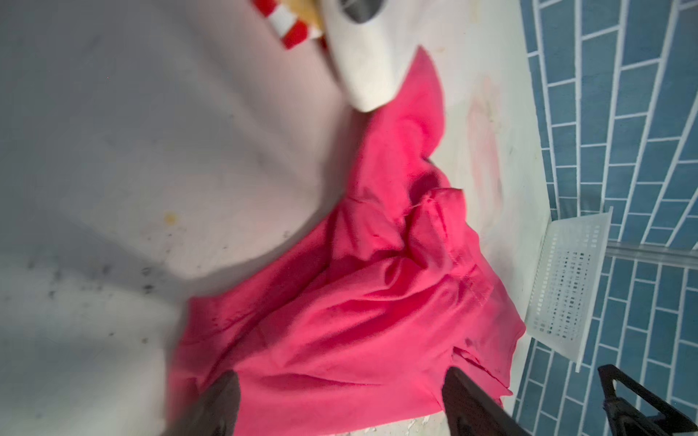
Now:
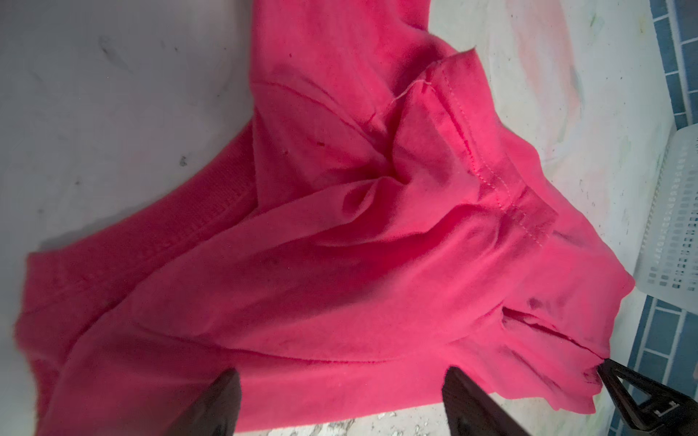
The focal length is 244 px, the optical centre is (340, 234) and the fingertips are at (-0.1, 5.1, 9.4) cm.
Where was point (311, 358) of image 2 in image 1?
[344, 381]
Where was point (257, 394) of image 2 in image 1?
[308, 412]
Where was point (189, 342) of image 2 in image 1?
[278, 368]
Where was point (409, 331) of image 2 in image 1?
[402, 362]
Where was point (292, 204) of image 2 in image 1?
[355, 273]
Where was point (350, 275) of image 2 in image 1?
[376, 321]
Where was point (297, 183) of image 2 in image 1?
[358, 259]
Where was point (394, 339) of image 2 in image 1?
[393, 368]
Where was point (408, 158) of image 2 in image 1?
[418, 245]
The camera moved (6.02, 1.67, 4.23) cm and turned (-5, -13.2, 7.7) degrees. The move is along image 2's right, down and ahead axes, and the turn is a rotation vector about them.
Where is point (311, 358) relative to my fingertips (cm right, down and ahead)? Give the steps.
Same point in image 1: (344, 381)
Lens distortion: small
With the camera's turn undone = (344, 381) rotated by (5, 13.2, -7.7) degrees = (418, 353)
Shift in x = 418 - 311 = 107 px
Pixels from centre = 418 - 340 = 78 px
Depth = (focal length × move right - pixels from centre × move ahead) / shift = (244 × 6.02 - 78 × 4.23) / 107 = (1468.88 - 329.94) / 107 = 1138.94 / 107 = 10.6 cm
Right of the camera ≈ -1.3 cm
Down from the camera ≈ 5.0 cm
Offset = (right, down, depth) - fingertips = (-1.3, 5.0, 10.6) - (-0.1, 5.1, 9.4) = (-1.2, -0.1, 1.2) cm
Would the fingertips close on that exact spot? maybe
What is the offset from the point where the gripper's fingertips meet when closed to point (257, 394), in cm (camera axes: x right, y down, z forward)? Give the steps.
Same point in image 1: (308, 412)
Lens distortion: small
With the camera's turn undone = (308, 412) rotated by (5, 13.2, -7.7) degrees = (386, 381)
Shift in x = 386 - 257 = 129 px
Pixels from centre = 386 - 340 = 46 px
Depth = (focal length × move right - pixels from centre × move ahead) / shift = (244 × 6.02 - 46 × 4.23) / 129 = (1468.88 - 194.58) / 129 = 1274.3 / 129 = 9.9 cm
Right of the camera ≈ -3.4 cm
Down from the camera ≈ 6.0 cm
Offset = (right, down, depth) - fingertips = (-3.4, 6.0, 9.9) - (-0.1, 5.1, 9.4) = (-3.3, 0.9, 0.5) cm
Would the fingertips close on that exact spot? maybe
